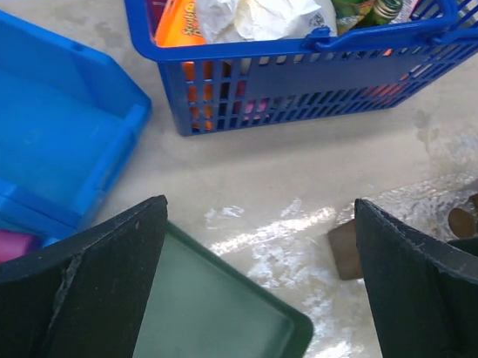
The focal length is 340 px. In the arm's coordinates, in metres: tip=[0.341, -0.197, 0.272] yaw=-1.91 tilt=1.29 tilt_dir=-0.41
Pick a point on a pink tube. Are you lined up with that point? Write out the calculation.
Pink tube: pixel (12, 245)
Spot straight below the gripper: (215, 270)
Gap right in the image ≈ -0.189 m
Gap up in the image ≈ 0.015 m
Image right, in the arm's axes = (cos(yaw), sin(yaw)) = (cos(-1.91), sin(-1.91)) = (-0.333, -0.943)
Image up, in the arm's axes = (-sin(yaw), cos(yaw)) = (0.943, -0.333)
Move = gap right · image right + gap up · image up = -0.189 · (-0.333, -0.943) + 0.015 · (0.943, -0.333) = (0.077, 0.173) m
Goal = tip + move = (0.341, -0.197) + (0.077, 0.173) = (0.418, -0.024) m
Distance to move = √(0.077² + 0.173²) = 0.189 m
Lined up (within 0.02 m)? 0.189 ≥ 0.02, so no
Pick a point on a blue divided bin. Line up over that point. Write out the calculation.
Blue divided bin: pixel (72, 116)
Spot straight below the gripper: (215, 270)
Gap right in the image ≈ -0.181 m
Gap up in the image ≈ 0.170 m
Image right, in the arm's axes = (cos(yaw), sin(yaw)) = (cos(-1.91), sin(-1.91)) = (-0.333, -0.943)
Image up, in the arm's axes = (-sin(yaw), cos(yaw)) = (0.943, -0.333)
Move = gap right · image right + gap up · image up = -0.181 · (-0.333, -0.943) + 0.170 · (0.943, -0.333) = (0.221, 0.114) m
Goal = tip + move = (0.341, -0.197) + (0.221, 0.114) = (0.562, -0.083) m
Distance to move = √(0.221² + 0.114²) = 0.249 m
Lined up already (within 0.02 m)? 0.249 ≥ 0.02, so no
